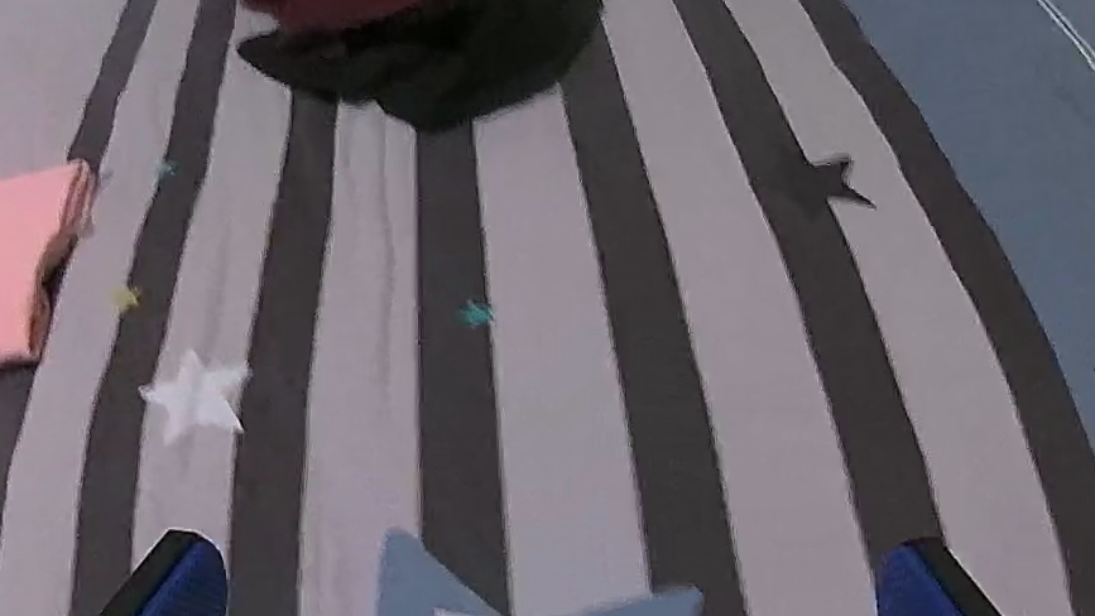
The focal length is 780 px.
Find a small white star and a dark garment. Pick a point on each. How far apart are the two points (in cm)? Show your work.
Small white star: at (200, 398), depth ≈ 40.4 cm
Dark garment: at (445, 62), depth ≈ 51.5 cm
Offset in the image plane ≈ 25.1 cm
Depth offset = 51.5 - 40.4 = 11.1 cm
Distance = √(offset in the image plane² + depth offset²) = √(25.1² + 11.1²) = 27.4 cm
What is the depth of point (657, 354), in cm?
40.1
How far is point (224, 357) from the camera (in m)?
0.418
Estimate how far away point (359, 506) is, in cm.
36.4
